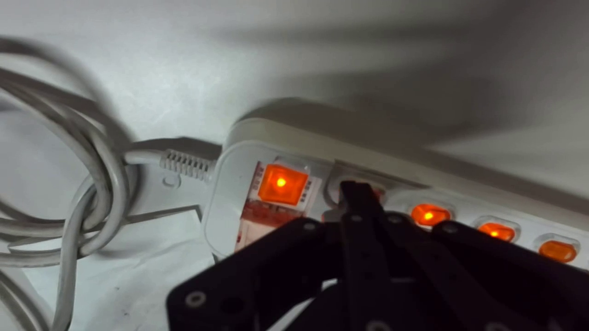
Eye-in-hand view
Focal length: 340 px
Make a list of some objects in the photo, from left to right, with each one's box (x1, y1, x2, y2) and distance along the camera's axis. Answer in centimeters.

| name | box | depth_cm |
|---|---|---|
| white power cable | [0, 37, 215, 331] | 20.3 |
| white paper sheet | [24, 211, 214, 331] | 23.5 |
| white power strip | [203, 119, 589, 268] | 15.9 |

